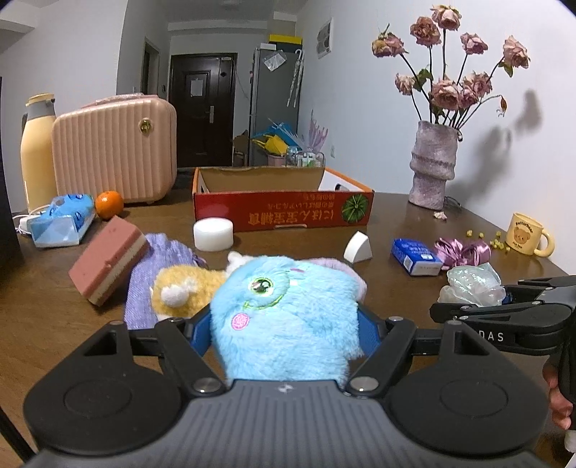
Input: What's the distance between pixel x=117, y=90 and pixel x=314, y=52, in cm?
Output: A string stretched from pixel x=117, y=90 to pixel x=314, y=52 would measure 205.7 cm.
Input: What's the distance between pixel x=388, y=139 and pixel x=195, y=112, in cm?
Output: A string stretched from pixel x=388, y=139 to pixel x=195, y=112 would measure 406.9 cm.
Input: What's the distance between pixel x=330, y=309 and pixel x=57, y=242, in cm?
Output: A string stretched from pixel x=330, y=309 to pixel x=57, y=242 would measure 47.2 cm.
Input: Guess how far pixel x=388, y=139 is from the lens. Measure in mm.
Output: Pixel x=388, y=139 lies at roughly 1265 mm from the camera.
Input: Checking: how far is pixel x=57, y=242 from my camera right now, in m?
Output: The camera sees pixel x=57, y=242 at a depth of 0.342 m.
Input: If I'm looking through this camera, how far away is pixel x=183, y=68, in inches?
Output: The z-distance from the camera to pixel x=183, y=68 is 149.7 in.
